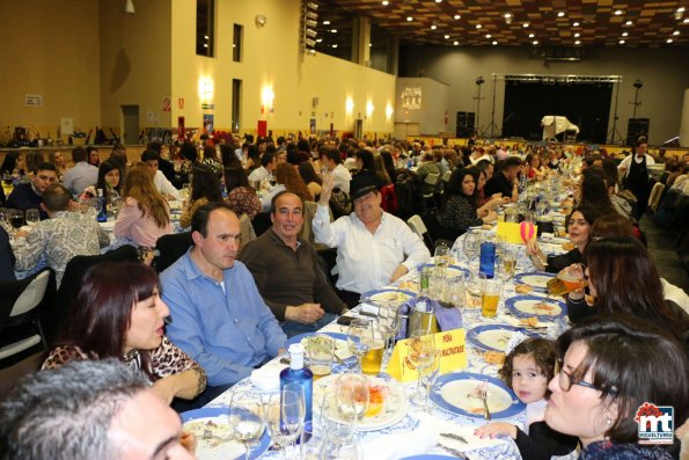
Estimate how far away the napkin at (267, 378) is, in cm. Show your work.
Endpoints: (250, 378), (279, 378)
True size ≈ 9.8 cm
Size in pixels = 279 - 250 = 29 px
Focal length ≈ 580 px
Distance from the camera = focal length · true size / size in pixels = 580 · 9.8 / 29 = 196.0 cm
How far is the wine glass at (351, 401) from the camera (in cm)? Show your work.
Endpoints: (351, 373), (351, 423)
True size ≈ 13.3 cm
Size in pixels = 423 - 373 = 50 px
Distance from the camera = focal length · true size / size in pixels = 580 · 13.3 / 50 = 154.3 cm
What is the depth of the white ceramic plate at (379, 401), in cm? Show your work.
Endpoints: (313, 398), (408, 406)
True size ≈ 28.1 cm
Size in pixels = √((408 - 313)² + (406 - 398)²) = 95 px
Distance from the camera = focal length · true size / size in pixels = 580 · 28.1 / 95 = 171.6 cm
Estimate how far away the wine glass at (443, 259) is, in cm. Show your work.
Endpoints: (443, 242), (441, 275)
True size ≈ 21.0 cm
Size in pixels = √((443 - 441)² + (275 - 242)²) = 33 px
Distance from the camera = focal length · true size / size in pixels = 580 · 21.0 / 33 = 369.1 cm
